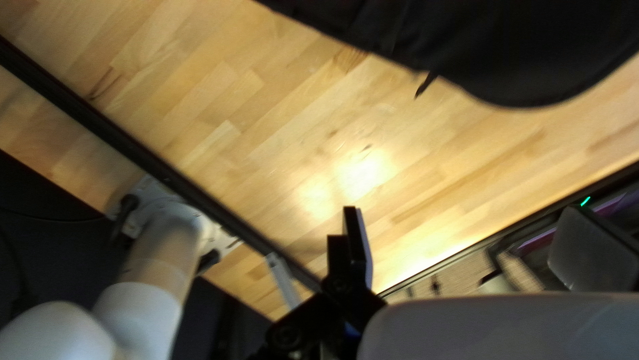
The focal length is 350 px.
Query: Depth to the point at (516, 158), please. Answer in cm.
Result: 51.8
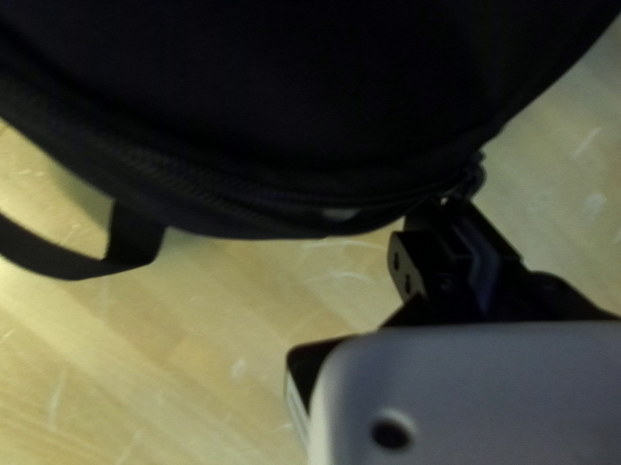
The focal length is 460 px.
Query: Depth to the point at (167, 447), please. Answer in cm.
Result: 24.7
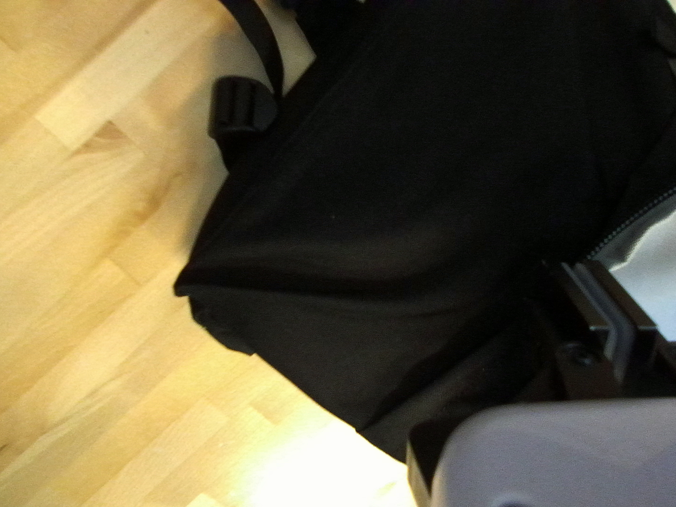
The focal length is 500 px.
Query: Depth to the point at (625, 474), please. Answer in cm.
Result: 6.6
